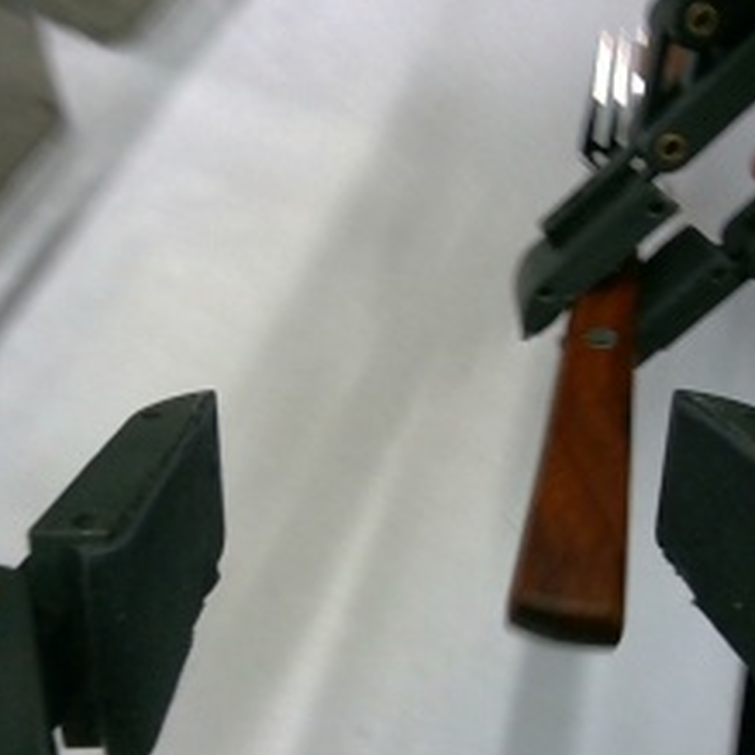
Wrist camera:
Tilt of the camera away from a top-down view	29°
